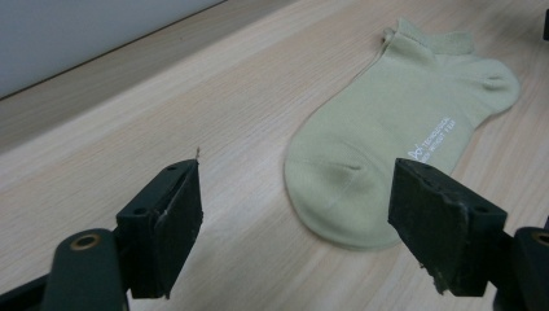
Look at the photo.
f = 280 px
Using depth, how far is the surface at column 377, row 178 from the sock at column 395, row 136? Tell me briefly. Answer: approx 34 mm
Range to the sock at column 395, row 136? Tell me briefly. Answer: Estimated at 170 mm.
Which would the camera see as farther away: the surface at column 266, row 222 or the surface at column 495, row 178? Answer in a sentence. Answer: The surface at column 495, row 178 is more distant.
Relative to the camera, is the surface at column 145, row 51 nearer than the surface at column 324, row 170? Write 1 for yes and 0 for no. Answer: 0
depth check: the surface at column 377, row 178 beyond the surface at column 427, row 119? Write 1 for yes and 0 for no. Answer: 0
